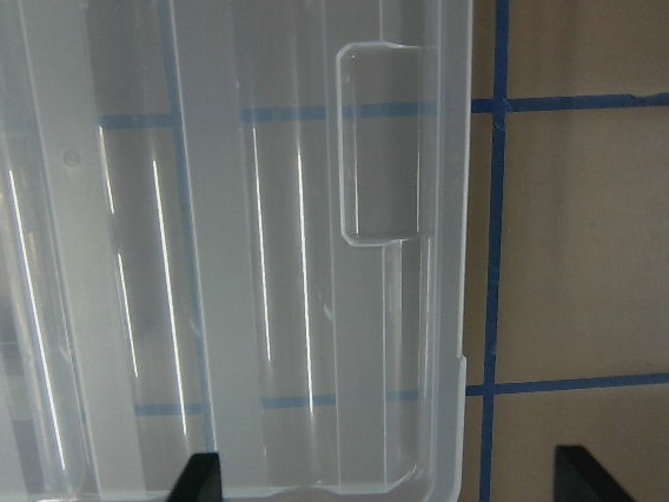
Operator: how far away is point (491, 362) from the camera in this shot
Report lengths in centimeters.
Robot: Estimated at 47 centimeters.
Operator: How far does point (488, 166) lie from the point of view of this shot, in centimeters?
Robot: 42 centimeters from the camera.
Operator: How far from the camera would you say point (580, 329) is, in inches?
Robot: 18 inches.
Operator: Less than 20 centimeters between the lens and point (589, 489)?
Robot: Yes.
